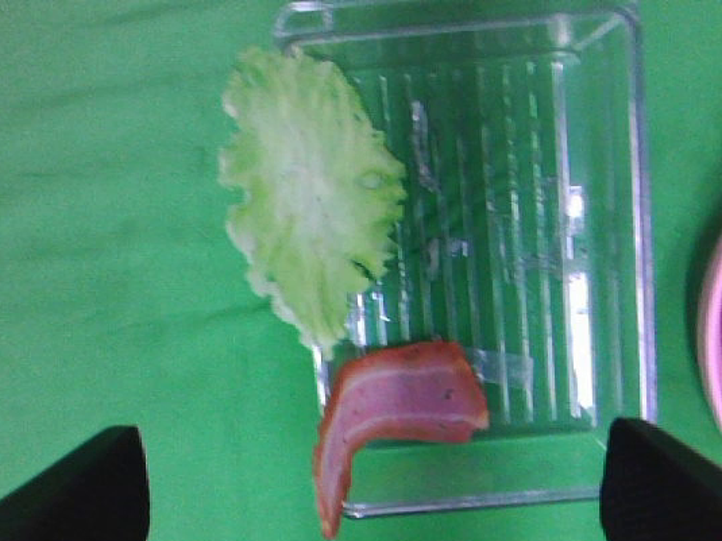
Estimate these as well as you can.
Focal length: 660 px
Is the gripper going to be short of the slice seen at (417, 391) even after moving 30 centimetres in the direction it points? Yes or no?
no

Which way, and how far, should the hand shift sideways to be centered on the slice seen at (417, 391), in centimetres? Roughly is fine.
Something like 2 centimetres to the right.

